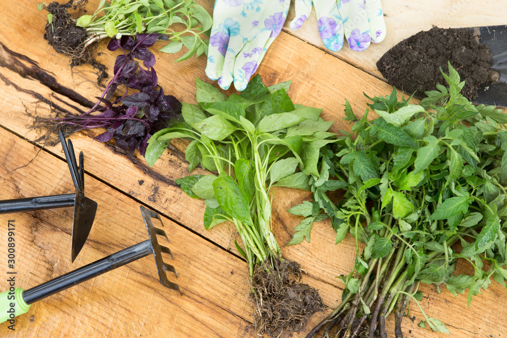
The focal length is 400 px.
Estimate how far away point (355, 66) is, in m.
0.423
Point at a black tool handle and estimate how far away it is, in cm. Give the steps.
Position in the image: (87, 272)
Opposite edges: (24, 298), (150, 246)
Span in the image = sqrt((150 - 24)^2 + (298 - 246)^2) = 136 px
Physical span: about 11.9 cm
Distance from the camera = focal length * physical span / span in the image = 400 * 11.9 / 136 = 35.0 cm
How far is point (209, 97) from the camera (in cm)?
38.1
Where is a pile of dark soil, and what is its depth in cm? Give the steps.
Position in the image: (433, 56)
Opposite edges: (376, 65), (490, 57)
Span in the image = sqrt((490 - 376)^2 + (65 - 57)^2) = 114 px
Physical span: about 11.3 cm
Distance from the camera = focal length * physical span / span in the image = 400 * 11.3 / 114 = 39.6 cm
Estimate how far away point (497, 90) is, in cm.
40.1
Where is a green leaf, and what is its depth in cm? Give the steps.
Position in the image: (400, 114)
Opposite edges: (382, 117), (425, 109)
Span in the image = sqrt((425 - 382)^2 + (117 - 109)^2) = 44 px
Physical span: about 3.4 cm
Distance from the camera = focal length * physical span / span in the image = 400 * 3.4 / 44 = 30.9 cm
